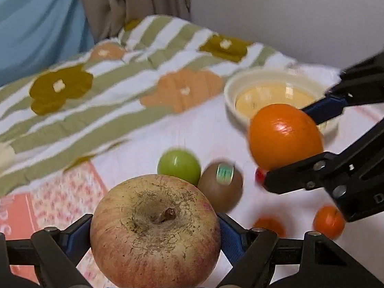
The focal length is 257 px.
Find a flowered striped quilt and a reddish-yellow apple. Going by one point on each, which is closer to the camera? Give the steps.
Flowered striped quilt: at (22, 113), depth: about 84.5 cm
Reddish-yellow apple: at (155, 234), depth: about 11.1 cm
Compare the depths: 11.1 < 84.5
Closer to the camera: reddish-yellow apple
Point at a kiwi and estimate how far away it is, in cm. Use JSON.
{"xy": [221, 186], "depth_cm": 26.6}
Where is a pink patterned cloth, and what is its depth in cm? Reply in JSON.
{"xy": [22, 213], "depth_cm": 32.3}
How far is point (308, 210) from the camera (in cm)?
25.8
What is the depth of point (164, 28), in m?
1.077
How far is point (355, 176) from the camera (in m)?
0.089
